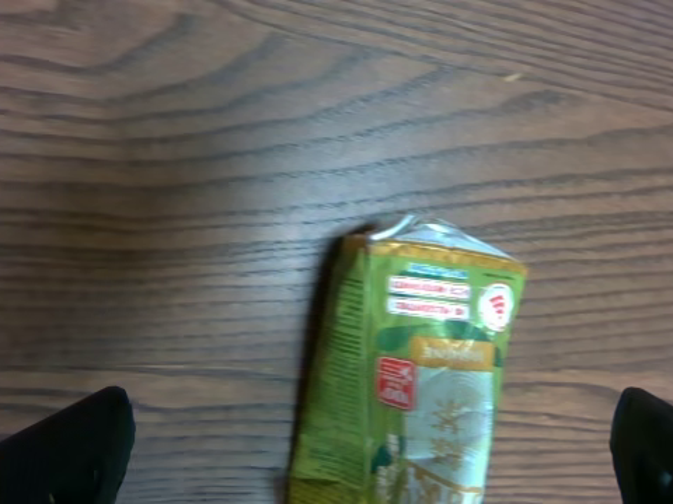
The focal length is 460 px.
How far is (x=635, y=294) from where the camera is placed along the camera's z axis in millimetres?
201

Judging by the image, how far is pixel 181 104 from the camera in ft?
0.516

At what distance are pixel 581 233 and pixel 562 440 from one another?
0.093 metres

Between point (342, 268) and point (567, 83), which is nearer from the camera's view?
point (342, 268)

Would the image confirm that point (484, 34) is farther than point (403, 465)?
Yes

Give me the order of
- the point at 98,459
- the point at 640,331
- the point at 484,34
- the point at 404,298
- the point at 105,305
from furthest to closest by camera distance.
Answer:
1. the point at 640,331
2. the point at 484,34
3. the point at 105,305
4. the point at 404,298
5. the point at 98,459

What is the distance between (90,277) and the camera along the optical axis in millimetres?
154

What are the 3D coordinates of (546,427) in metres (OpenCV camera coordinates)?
(0.092, 0.077, 0.193)

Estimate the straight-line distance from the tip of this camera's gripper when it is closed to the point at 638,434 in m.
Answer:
0.052

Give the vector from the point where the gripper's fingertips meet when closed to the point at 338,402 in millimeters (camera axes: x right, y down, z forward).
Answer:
(-4, 14, 51)

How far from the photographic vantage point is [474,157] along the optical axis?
181mm

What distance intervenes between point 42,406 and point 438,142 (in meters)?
0.166

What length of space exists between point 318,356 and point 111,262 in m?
0.075

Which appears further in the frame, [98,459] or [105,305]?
[105,305]

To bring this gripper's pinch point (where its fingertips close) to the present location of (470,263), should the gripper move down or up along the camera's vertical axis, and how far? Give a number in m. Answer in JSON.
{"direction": "up", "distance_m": 0.030}

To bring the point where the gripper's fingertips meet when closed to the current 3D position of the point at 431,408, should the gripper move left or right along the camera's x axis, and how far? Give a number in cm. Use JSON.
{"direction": "right", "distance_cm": 2.2}

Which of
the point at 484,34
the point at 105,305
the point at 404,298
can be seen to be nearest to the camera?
the point at 404,298

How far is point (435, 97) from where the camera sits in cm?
17.7

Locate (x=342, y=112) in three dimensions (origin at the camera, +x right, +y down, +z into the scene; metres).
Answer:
(0.003, -0.052, 0.169)

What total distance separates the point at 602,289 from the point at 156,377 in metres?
0.187

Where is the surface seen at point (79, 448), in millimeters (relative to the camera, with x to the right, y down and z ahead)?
(-45, 34, 81)

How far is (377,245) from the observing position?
132mm

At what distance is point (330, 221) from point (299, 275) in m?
0.023

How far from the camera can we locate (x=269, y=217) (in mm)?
165

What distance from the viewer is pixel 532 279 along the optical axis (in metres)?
0.189

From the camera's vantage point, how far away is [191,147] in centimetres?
15.8

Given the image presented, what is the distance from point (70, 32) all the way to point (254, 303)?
105 mm
